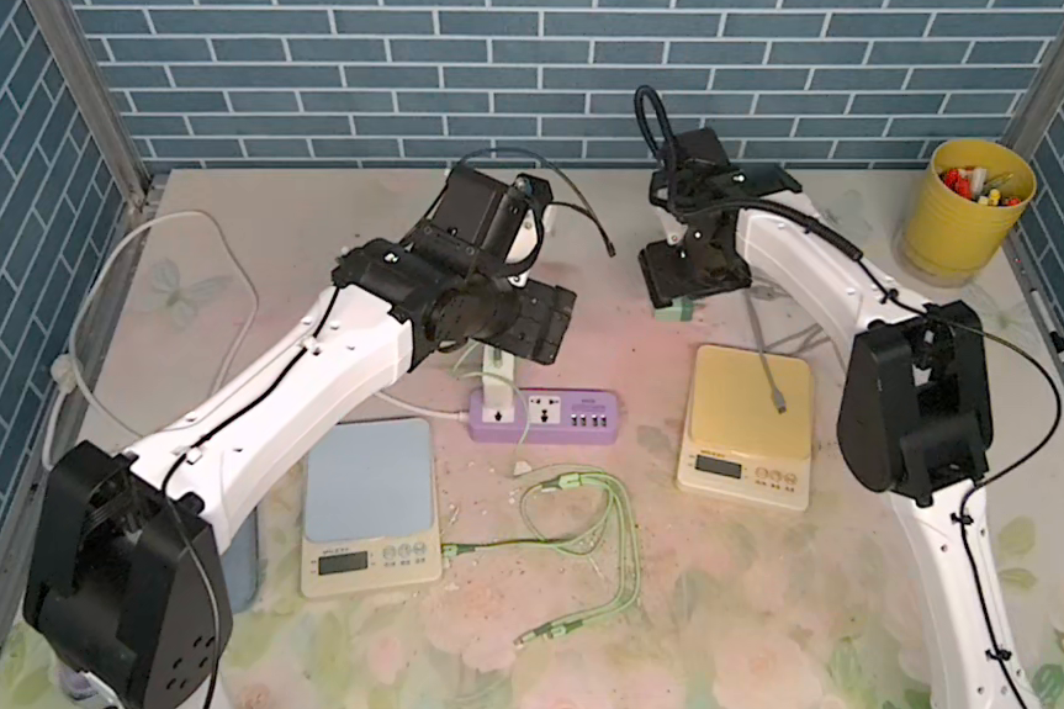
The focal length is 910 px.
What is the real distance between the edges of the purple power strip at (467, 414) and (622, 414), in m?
0.165
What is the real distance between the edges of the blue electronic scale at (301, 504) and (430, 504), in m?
0.130
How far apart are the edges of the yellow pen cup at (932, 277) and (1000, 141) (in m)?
0.174
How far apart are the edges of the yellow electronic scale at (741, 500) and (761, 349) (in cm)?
17.3
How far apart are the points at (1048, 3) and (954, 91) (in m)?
0.148
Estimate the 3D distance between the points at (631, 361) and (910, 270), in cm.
37.5
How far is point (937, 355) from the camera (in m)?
0.677
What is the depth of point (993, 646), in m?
0.654
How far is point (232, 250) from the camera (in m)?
1.143
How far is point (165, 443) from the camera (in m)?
0.479
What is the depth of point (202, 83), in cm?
114.1
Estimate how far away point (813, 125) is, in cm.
120.8
